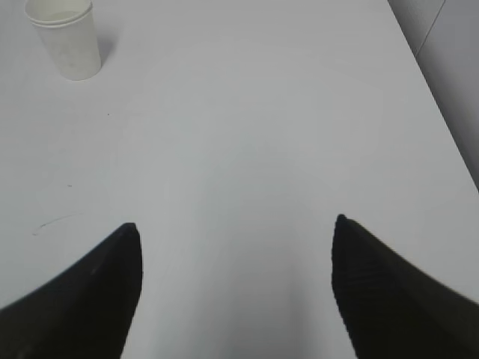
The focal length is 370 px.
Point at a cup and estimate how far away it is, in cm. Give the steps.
Position in the image: (65, 37)
Edge pixels: (42, 42), (95, 33)
Span in the image = √((95 − 42)² + (42 − 33)²) = 54 px
Real span ≈ 6.0 cm
Depth = focal length × real span / span in the image = 370 × 6.0 / 54 = 41.1 cm
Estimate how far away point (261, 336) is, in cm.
29.8
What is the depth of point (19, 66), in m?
0.48
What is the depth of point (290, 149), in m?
0.42
